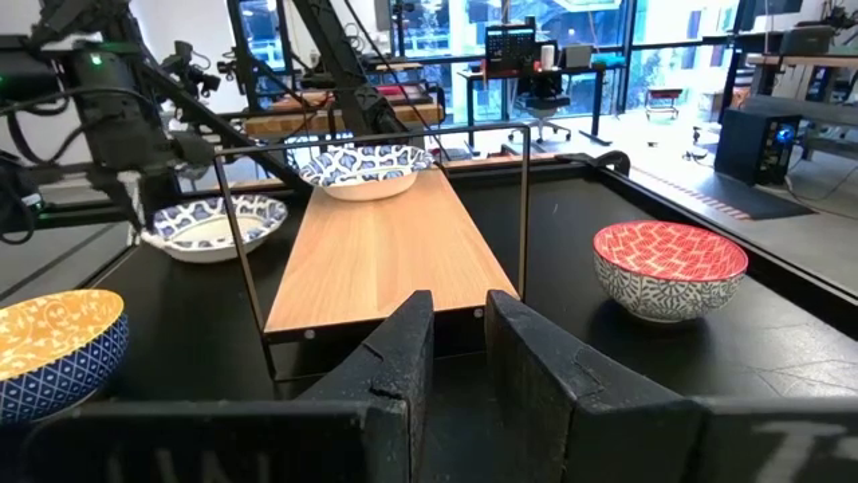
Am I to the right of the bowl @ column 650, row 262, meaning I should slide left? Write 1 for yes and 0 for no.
0
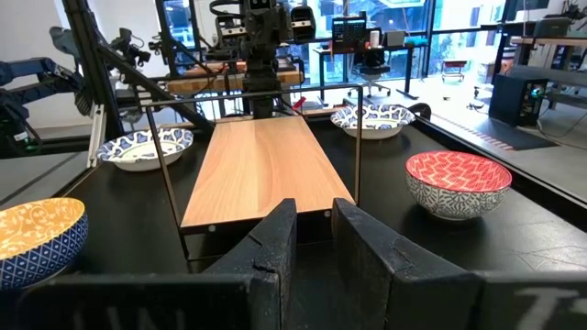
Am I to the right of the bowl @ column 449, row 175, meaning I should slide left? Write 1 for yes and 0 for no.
0
